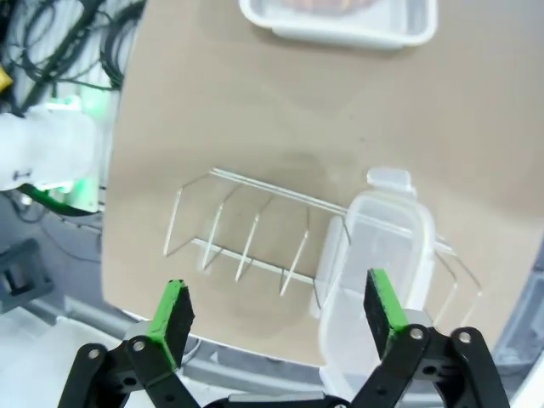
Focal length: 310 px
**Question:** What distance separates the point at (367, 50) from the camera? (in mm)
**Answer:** 297 millimeters

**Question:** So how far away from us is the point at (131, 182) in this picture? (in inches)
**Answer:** 14.2 inches

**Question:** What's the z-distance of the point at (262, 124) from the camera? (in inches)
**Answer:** 12.9 inches

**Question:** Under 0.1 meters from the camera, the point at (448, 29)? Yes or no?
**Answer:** no

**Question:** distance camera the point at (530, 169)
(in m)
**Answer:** 0.297 meters

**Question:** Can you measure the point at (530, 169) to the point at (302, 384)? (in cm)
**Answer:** 149.0 centimeters

